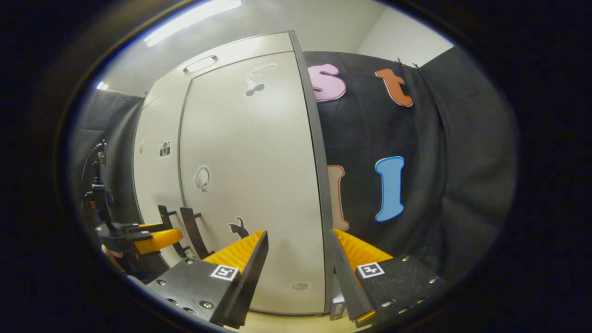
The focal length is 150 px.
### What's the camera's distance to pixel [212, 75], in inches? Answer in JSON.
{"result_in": 8.9}

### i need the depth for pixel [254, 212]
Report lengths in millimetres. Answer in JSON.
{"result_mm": 212}

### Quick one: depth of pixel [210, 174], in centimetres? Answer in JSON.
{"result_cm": 21.7}

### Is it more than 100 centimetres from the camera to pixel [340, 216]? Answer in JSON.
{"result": false}

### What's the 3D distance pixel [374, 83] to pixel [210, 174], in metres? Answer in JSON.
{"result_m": 0.725}

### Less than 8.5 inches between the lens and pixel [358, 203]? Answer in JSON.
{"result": false}

